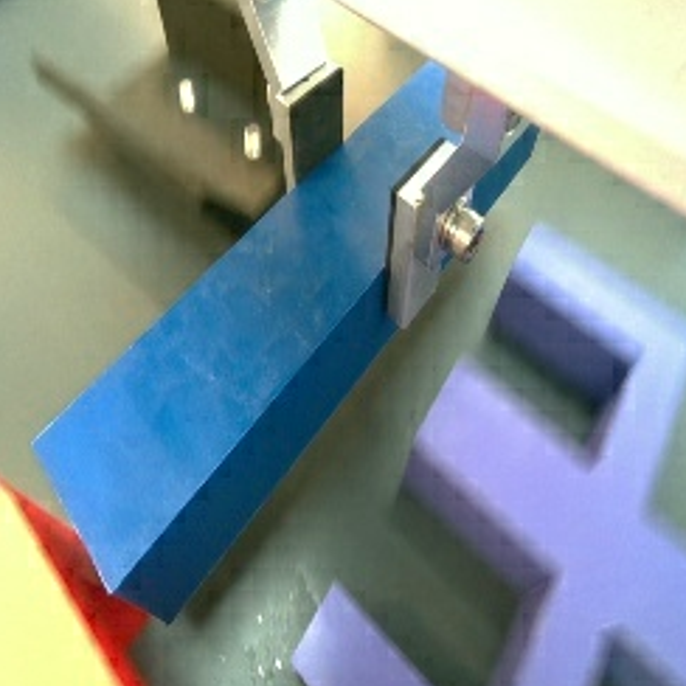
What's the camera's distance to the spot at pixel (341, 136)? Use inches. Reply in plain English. 6 inches, roughly.
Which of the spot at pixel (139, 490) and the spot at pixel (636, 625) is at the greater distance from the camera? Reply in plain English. The more distant is the spot at pixel (636, 625).
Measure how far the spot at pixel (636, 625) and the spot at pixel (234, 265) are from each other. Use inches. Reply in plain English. Approximately 5 inches.
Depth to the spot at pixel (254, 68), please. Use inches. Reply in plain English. Roughly 9 inches from the viewpoint.
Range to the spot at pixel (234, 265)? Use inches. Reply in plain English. It's roughly 5 inches from the lens.
